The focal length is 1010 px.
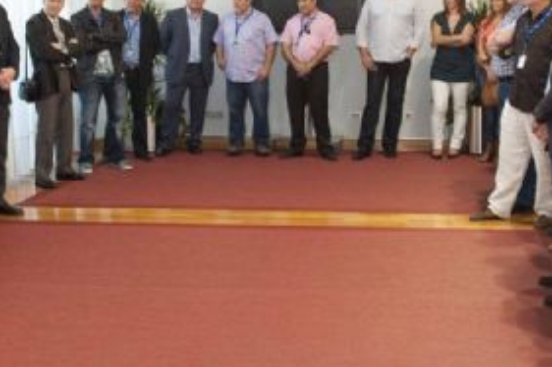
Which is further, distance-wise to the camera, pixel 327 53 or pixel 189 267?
pixel 327 53

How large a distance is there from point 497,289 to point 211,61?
5.27m

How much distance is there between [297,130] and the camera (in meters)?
9.72

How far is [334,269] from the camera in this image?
5.50 m

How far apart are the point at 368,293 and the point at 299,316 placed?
505mm

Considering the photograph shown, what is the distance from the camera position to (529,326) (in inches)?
180

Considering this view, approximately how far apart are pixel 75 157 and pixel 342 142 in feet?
9.22

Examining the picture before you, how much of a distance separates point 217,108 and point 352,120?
144 centimetres

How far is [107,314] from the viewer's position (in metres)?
4.76

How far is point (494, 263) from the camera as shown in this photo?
563 centimetres

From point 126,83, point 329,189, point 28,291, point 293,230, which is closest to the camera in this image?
point 28,291

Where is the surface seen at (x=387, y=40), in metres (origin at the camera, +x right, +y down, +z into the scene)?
(1.04, -1.34, 9.39)

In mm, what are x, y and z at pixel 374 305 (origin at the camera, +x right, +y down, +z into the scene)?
(468, 578, 4861)

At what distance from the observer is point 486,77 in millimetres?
8960

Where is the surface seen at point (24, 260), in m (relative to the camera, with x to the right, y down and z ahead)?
(-1.42, 0.43, 5.78)

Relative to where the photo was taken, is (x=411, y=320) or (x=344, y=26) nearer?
(x=411, y=320)

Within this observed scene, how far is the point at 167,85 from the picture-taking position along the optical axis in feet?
31.8

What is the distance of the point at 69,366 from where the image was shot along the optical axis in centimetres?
411

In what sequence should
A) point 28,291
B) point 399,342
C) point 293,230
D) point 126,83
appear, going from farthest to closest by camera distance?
point 126,83 > point 293,230 > point 28,291 > point 399,342

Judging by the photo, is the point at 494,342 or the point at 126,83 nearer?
the point at 494,342

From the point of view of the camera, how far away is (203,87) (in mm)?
9834

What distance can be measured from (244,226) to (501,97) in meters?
2.57

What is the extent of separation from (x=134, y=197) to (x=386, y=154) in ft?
9.75
